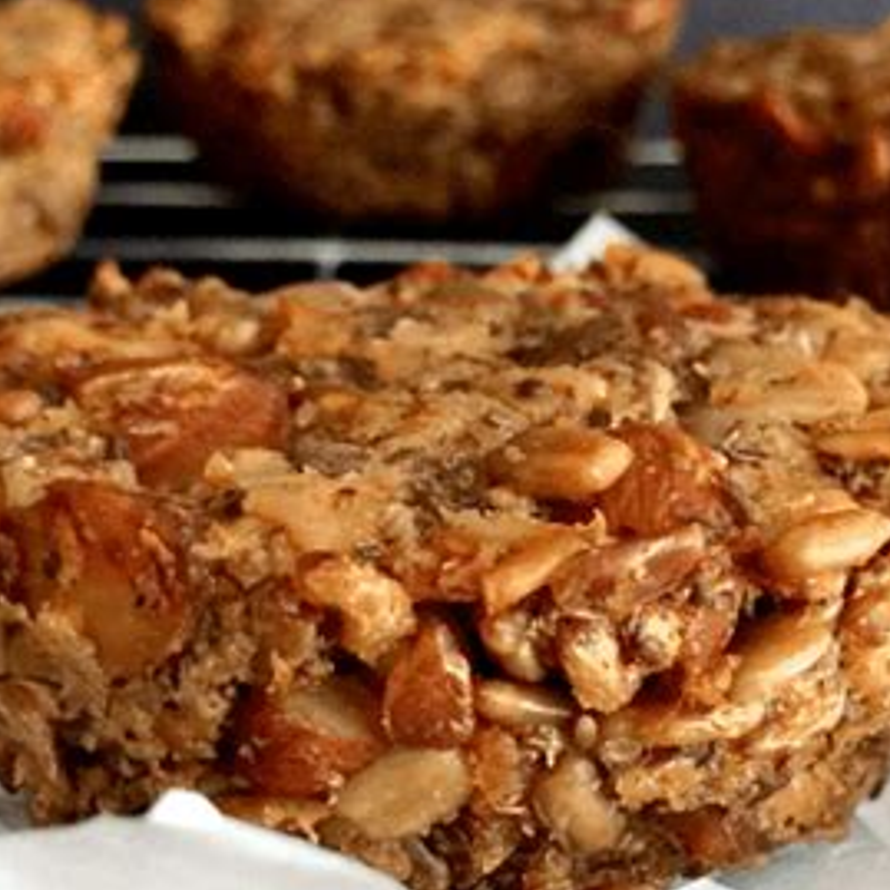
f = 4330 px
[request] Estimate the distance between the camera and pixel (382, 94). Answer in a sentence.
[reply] The estimated depth of pixel (382, 94) from the camera is 0.408 meters.
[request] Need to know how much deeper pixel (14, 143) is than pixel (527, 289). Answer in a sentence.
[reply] Along the optical axis, pixel (14, 143) lies beyond pixel (527, 289) by 0.076 meters.
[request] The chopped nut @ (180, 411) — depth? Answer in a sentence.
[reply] From the viewpoint of this photo, the chopped nut @ (180, 411) is 0.279 meters away.
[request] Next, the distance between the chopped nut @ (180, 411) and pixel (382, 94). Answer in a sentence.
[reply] A straight line from the chopped nut @ (180, 411) to pixel (382, 94) would be 0.133 meters long.
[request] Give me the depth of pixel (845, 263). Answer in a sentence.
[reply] The range from the camera to pixel (845, 263) is 0.389 meters.
